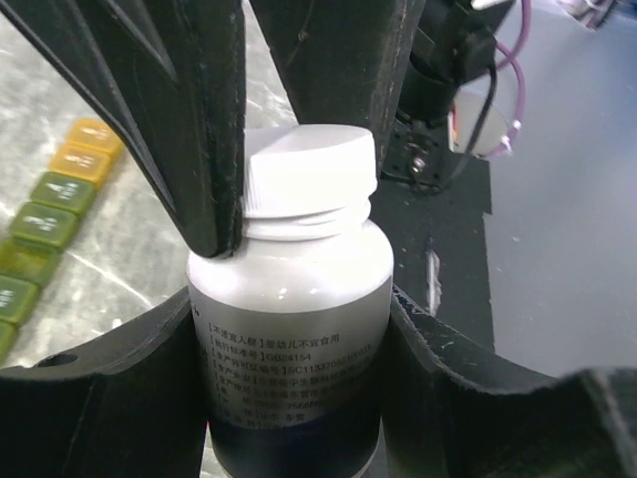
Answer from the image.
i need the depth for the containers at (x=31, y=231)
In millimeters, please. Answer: 309 millimeters
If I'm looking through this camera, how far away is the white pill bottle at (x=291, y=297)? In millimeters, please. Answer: 85 millimeters
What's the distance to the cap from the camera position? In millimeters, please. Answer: 82 millimeters
